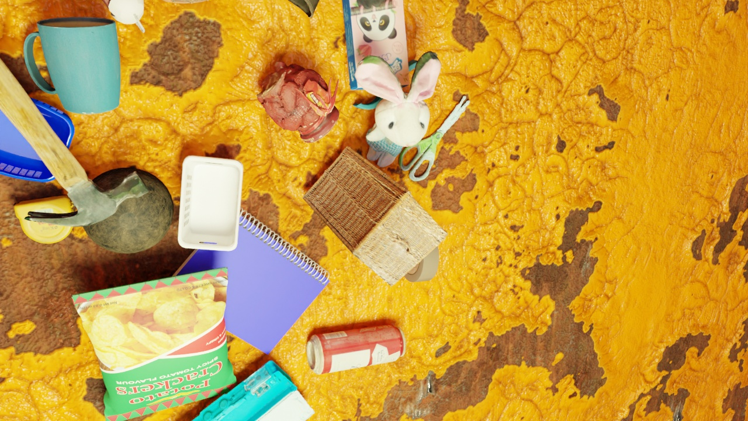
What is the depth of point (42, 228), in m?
0.69
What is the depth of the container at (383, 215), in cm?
80.6
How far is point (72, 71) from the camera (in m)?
0.61
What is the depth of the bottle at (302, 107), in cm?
76.5
